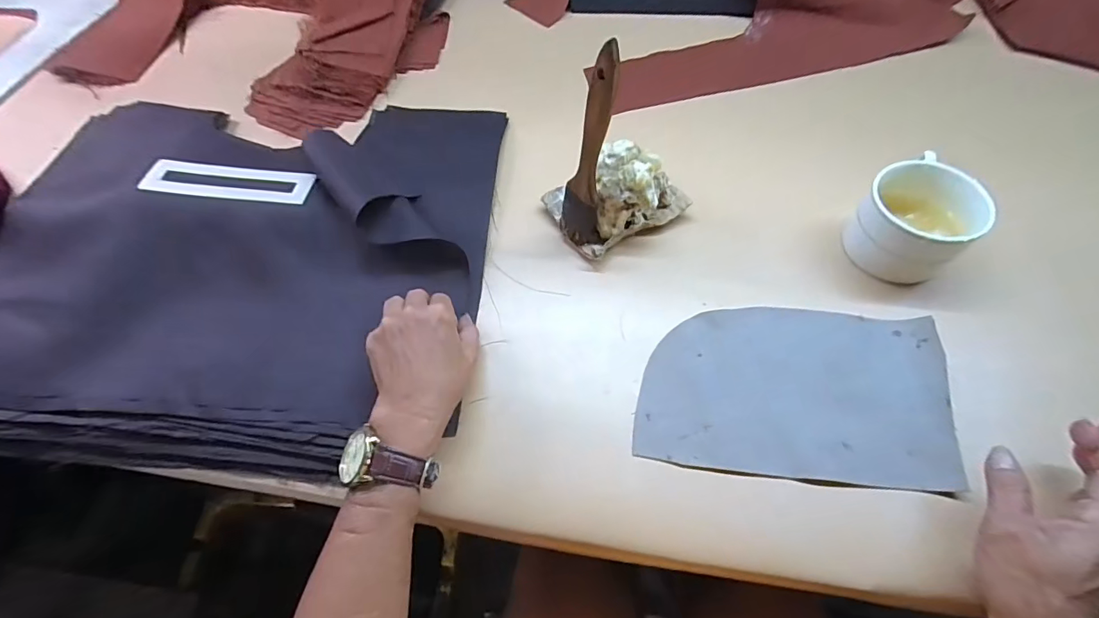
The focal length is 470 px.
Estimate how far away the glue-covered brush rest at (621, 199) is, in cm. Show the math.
Edge pixels: (564, 235), (661, 163)
True size across the view ≈ 11.1 cm
Size in the image = √((661 − 564)² + (235 − 163)²) = 121 px
Distance from the camera = focal length × true size ÷ size in the image = 470 × 11.1 ÷ 121 = 43.1 cm
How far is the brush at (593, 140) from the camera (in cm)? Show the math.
Edge pixels: (604, 42), (584, 245)
True size across the view ≈ 16.5 cm
Size in the image = √((604 − 584)² + (245 − 42)²) = 204 px
Distance from the camera = focal length × true size ÷ size in the image = 470 × 16.5 ÷ 204 = 38.0 cm
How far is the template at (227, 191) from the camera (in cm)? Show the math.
Edge pixels: (144, 174), (310, 190)
True size across the view ≈ 16.0 cm
Size in the image = √((310 − 144)² + (190 − 174)²) = 167 px
Distance from the camera = focal length × true size ÷ size in the image = 470 × 16.0 ÷ 167 = 45.0 cm
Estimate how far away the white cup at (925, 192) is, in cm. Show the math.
Edge pixels: (855, 265), (968, 174)
True size across the view ≈ 12.3 cm
Size in the image = √((968 − 855)² + (265 − 174)²) = 145 px
Distance from the camera = focal length × true size ÷ size in the image = 470 × 12.3 ÷ 145 = 39.9 cm
